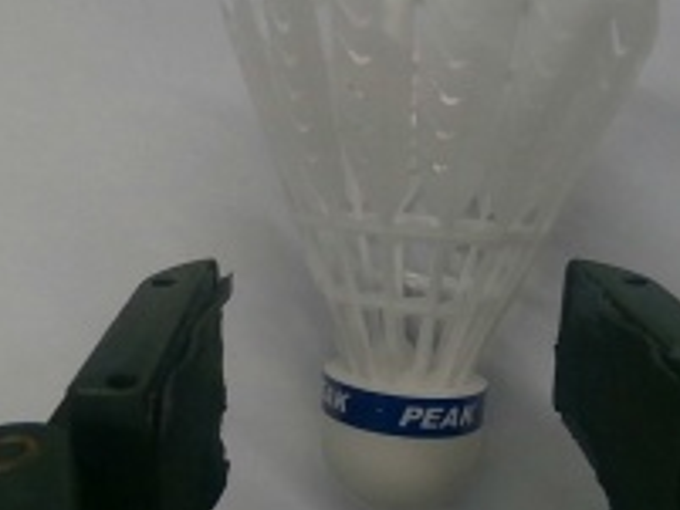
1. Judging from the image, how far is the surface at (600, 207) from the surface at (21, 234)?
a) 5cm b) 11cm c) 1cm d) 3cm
b) 11cm
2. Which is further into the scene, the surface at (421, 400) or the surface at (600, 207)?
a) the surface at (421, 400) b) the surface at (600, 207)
b) the surface at (600, 207)
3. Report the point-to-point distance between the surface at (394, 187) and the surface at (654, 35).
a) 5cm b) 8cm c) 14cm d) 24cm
b) 8cm
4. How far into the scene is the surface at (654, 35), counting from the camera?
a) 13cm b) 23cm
a) 13cm
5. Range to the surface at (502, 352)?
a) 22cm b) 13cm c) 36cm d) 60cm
b) 13cm
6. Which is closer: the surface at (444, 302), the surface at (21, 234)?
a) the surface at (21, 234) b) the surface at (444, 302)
b) the surface at (444, 302)
